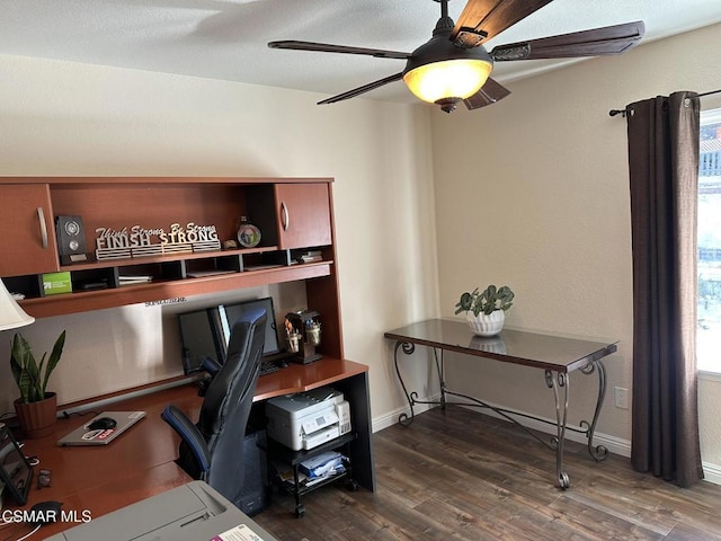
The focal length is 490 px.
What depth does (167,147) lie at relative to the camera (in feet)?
8.84

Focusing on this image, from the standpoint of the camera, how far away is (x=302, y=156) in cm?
323

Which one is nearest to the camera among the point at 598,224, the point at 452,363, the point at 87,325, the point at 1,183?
the point at 1,183

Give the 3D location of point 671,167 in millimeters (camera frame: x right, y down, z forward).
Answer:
(1599, -529, 2539)

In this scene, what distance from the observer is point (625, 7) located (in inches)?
84.7

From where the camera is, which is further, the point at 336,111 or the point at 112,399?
the point at 336,111

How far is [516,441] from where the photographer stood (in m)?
3.35

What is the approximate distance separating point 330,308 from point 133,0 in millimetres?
1868

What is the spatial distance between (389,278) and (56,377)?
2.20 meters

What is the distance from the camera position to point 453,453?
326 centimetres

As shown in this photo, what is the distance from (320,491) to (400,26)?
2.50 m

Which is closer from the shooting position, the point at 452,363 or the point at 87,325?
the point at 87,325

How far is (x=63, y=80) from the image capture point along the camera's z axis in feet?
7.77

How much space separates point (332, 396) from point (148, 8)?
206 centimetres

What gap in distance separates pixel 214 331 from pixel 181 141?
3.54ft

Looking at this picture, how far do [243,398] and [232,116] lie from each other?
1.75 meters

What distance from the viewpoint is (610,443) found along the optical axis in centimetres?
310

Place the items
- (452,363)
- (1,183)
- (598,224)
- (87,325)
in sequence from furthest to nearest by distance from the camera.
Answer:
(452,363), (598,224), (87,325), (1,183)

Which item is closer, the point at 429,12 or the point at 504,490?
the point at 429,12

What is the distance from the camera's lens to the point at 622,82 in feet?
9.27

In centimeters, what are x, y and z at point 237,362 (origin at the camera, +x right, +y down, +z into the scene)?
(-45, 33, 179)

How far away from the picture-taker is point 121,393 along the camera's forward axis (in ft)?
8.40

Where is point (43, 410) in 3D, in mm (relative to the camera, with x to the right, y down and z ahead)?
(-1384, 612, 2158)
